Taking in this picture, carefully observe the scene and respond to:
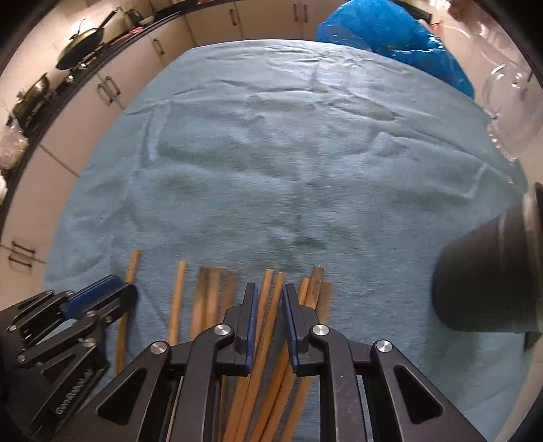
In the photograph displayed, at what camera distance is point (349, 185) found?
14.7 cm

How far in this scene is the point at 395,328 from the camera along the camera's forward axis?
0.364 ft

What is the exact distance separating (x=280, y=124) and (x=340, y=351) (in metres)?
0.182

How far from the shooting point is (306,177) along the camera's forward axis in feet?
0.499

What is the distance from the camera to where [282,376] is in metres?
0.109

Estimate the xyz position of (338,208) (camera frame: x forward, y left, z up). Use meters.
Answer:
(0.142, -0.050, 0.019)

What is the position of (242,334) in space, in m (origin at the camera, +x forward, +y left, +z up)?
(0.077, 0.010, -0.040)

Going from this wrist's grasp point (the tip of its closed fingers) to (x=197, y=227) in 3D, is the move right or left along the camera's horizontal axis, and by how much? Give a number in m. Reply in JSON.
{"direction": "left", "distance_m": 0.053}

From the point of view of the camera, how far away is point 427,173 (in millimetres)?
143

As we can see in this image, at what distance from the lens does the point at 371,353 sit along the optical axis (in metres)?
0.064

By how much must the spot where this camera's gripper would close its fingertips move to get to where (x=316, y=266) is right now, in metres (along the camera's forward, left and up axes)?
(0.002, -0.030, 0.016)

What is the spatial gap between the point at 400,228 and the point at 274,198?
0.098 meters

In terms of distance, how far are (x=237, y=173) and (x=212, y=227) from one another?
48 mm

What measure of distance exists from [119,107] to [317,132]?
1032 mm

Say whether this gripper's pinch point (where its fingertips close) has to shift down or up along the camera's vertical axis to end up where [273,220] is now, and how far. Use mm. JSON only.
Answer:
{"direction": "up", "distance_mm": 47}

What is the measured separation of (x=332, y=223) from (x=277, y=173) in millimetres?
57

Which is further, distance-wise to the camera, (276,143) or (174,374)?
(276,143)

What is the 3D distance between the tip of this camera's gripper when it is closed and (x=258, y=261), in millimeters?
22

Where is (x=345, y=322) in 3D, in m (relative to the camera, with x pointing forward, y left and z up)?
(0.117, -0.049, -0.055)

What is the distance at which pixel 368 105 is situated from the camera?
0.175 m

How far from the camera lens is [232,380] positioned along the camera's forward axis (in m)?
0.112

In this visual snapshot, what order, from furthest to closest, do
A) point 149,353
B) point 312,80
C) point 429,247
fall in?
point 312,80, point 429,247, point 149,353

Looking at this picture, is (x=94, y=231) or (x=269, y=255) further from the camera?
(x=94, y=231)

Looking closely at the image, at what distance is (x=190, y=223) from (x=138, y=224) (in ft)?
0.177

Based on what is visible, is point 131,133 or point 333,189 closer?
point 333,189

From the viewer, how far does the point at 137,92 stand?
0.716 metres

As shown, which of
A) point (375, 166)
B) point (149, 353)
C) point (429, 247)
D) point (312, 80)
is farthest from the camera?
point (312, 80)
